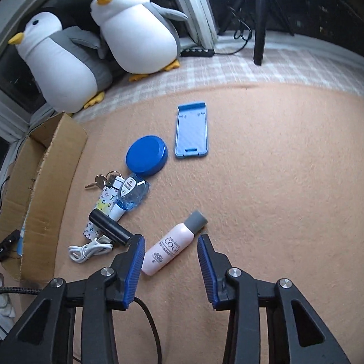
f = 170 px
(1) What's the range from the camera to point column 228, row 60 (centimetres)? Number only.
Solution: 24.9
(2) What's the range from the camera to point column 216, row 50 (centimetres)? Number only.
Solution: 27.2
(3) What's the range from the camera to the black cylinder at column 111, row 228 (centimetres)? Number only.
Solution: 15.6
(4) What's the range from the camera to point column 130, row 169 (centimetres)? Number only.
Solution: 18.6
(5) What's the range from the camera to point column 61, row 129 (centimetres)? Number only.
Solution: 19.8
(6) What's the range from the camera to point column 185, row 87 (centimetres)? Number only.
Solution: 24.0
